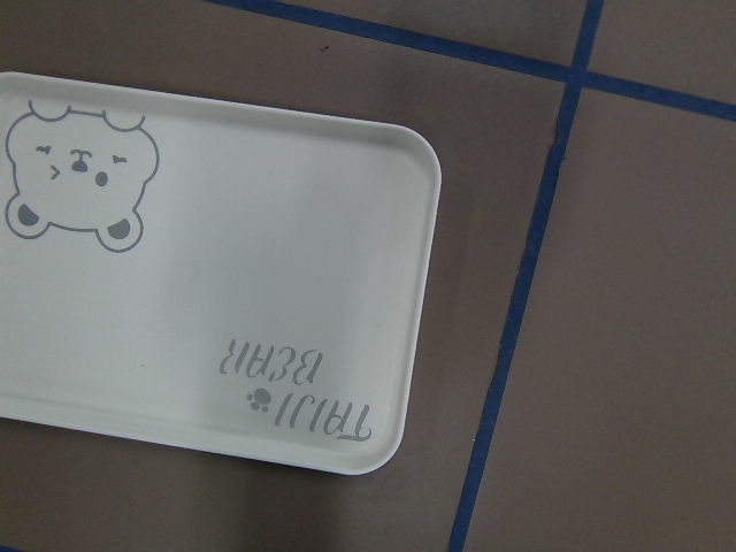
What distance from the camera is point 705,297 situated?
0.339 m

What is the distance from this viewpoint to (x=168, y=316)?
35.0 cm

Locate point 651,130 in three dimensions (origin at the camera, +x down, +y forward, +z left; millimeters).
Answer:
(-91, 336, -178)

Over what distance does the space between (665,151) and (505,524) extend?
0.860ft

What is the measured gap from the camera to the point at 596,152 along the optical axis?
1.107ft

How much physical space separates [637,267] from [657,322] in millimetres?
38

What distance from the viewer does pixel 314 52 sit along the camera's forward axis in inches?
13.41

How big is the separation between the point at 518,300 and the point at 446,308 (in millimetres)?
46

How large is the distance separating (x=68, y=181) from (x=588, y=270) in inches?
13.49

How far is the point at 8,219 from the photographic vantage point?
0.350 metres

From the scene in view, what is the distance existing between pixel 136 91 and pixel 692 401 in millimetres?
410

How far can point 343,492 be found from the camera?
0.351 meters

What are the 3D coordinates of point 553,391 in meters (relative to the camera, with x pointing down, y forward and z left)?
(0.076, 0.345, -0.119)

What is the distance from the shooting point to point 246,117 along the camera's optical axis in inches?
13.42

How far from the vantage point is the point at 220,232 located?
1.138 feet

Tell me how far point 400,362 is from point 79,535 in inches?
9.74

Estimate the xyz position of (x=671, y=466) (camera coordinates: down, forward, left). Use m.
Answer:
(0.125, 0.344, -0.196)

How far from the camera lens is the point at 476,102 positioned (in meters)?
0.339
